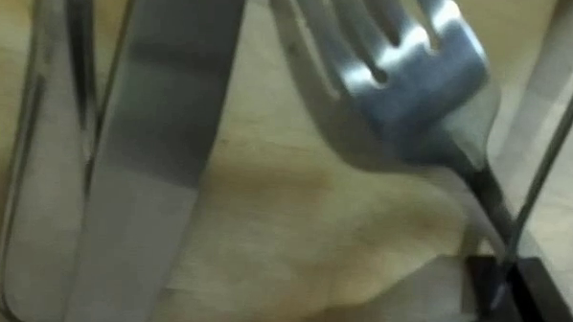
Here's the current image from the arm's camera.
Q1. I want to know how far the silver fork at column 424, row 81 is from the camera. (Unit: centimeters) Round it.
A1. 14 cm

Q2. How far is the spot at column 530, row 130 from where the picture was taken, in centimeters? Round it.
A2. 16 cm

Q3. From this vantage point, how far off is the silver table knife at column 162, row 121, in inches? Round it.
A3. 6 in

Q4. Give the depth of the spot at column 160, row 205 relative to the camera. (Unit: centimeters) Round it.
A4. 16 cm

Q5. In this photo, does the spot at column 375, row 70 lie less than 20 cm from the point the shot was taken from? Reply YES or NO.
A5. YES

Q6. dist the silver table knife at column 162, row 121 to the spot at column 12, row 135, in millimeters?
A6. 32 mm

